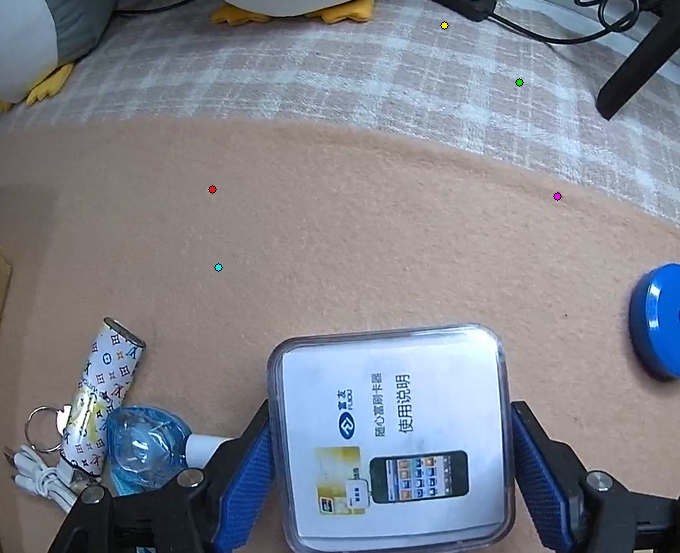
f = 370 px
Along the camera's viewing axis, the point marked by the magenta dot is 13.4cm out.
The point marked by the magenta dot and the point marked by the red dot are 14.9cm apart.
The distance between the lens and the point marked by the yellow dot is 17.4cm.
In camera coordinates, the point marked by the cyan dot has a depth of 14.0cm.
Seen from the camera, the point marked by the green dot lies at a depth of 15.7cm.
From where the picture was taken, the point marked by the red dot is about 15.1cm away.
